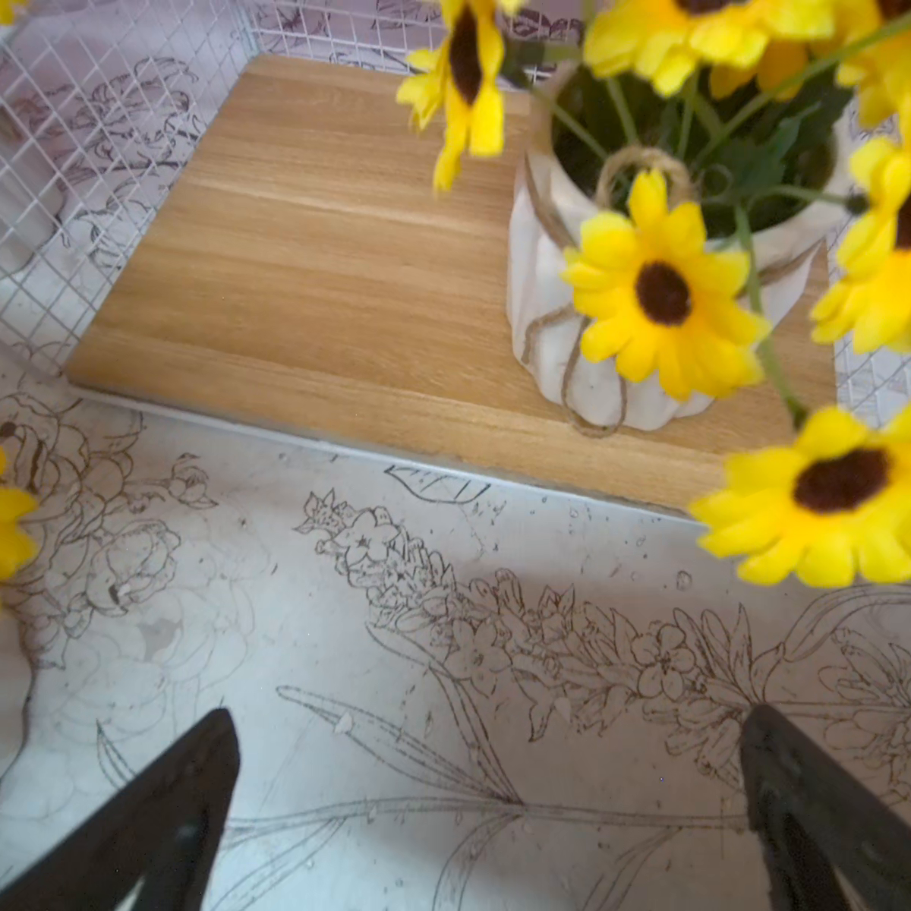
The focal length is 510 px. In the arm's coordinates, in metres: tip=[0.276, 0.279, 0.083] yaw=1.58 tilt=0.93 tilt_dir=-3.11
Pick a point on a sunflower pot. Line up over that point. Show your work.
Sunflower pot: at (786, 244)
Spot straight below the gripper: (495, 731)
Error right in the picture: about 0.069 m
Error up in the picture: about 0.096 m
Picture right, in the arm's axes = (cos(yaw), sin(yaw)) = (cos(1.58), sin(1.58)) = (-0.009, 1.000)
Picture up, in the arm's axes = (-sin(yaw), cos(yaw)) = (-1.000, -0.009)
Move = error right * picture right + error up * picture up = 0.069 * (-0.009, 1.000) + 0.096 * (-1.000, -0.009) = (-0.097, 0.068) m
Target = tip + move = (0.276, 0.279) + (-0.097, 0.068) = (0.179, 0.347) m
Distance to move = sqrt((-0.097)^2 + 0.068^2) = 0.118 m
Lined up before the move (within 0.02 m)? 0.118 >= 0.02, so no
